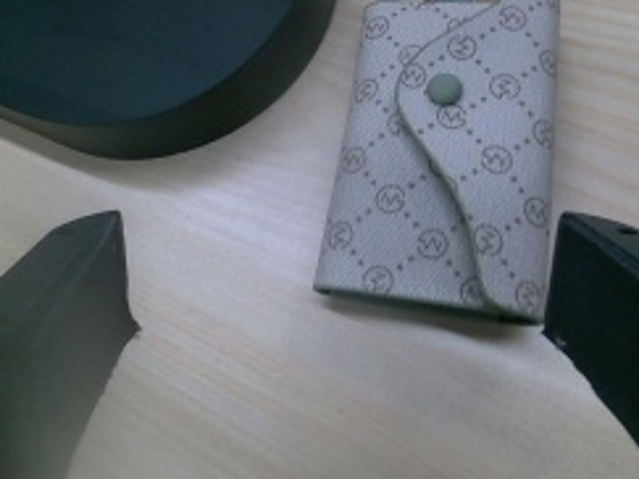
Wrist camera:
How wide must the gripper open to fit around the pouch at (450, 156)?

roughly 0.061 meters

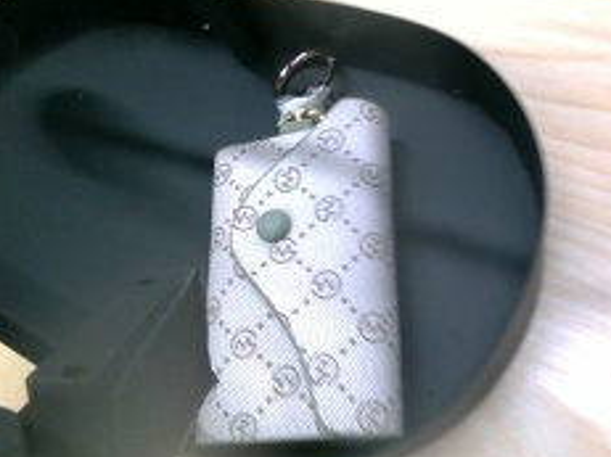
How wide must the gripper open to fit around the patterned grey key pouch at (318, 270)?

roughly 0.059 meters

